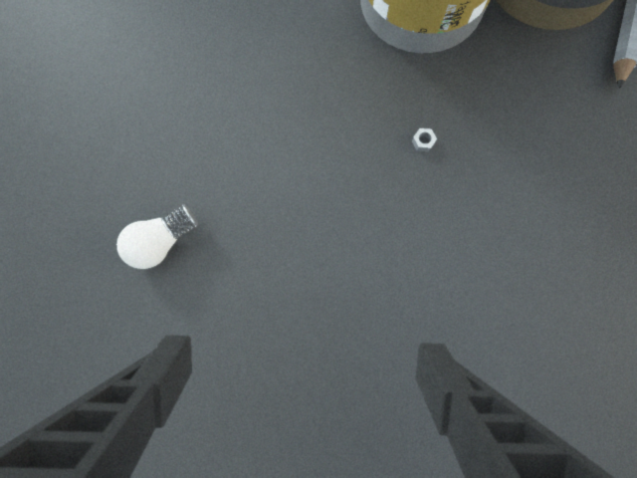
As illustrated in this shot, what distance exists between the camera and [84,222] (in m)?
0.206

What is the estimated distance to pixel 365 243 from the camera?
19.9 centimetres

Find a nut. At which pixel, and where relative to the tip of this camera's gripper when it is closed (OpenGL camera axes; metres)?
[427, 134], offset (0.057, 0.087, -0.079)

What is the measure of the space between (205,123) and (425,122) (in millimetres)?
111

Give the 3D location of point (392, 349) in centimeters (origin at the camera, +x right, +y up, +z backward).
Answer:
(3.3, -4.9, -18.9)

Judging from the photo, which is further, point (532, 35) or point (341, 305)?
point (532, 35)

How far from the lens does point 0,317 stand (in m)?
0.198

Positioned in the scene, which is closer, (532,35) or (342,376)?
(342,376)

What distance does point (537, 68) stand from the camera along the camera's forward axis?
21.4 centimetres

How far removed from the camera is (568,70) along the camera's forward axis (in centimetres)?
21.3

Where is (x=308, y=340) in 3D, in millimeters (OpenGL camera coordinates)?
(-5, -46, -191)

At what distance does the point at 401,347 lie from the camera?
18.9cm

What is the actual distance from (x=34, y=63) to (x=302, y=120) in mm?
148

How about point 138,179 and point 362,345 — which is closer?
point 362,345

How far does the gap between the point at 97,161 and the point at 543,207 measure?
22.0 centimetres

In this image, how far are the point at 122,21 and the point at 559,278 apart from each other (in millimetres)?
258

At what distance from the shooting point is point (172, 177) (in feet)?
0.687

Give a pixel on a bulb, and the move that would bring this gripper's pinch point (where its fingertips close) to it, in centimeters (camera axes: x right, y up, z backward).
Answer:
(153,238), offset (-6.8, 3.6, -5.7)

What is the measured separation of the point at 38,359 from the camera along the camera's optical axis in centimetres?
19.4
